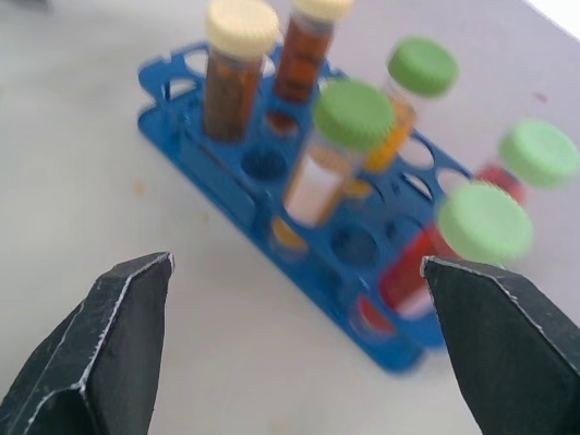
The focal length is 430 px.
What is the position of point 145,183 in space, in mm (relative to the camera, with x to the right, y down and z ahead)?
(-95, -22, 278)

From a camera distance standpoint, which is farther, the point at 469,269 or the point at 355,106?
the point at 355,106

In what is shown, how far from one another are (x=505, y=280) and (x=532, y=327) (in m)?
0.011

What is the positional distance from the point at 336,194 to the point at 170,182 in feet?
0.425

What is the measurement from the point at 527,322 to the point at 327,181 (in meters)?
0.133

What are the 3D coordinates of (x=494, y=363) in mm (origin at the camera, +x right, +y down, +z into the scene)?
(36, 26, 77)

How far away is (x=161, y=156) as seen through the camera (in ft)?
0.964

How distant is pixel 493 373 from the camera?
3.06 inches

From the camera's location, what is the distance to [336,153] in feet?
0.599

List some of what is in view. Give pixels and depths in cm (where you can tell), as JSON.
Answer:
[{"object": "rack", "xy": [177, 123]}, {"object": "caps", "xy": [355, 112], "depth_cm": 17.7}]

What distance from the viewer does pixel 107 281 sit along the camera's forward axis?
0.073 m

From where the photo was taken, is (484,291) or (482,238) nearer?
(484,291)

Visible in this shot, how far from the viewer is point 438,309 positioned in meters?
0.100

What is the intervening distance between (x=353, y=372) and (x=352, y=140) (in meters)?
0.137

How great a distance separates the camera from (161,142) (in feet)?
0.928

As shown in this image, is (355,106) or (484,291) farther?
(355,106)

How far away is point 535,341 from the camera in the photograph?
6.7cm

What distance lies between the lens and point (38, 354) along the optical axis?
6.0 cm
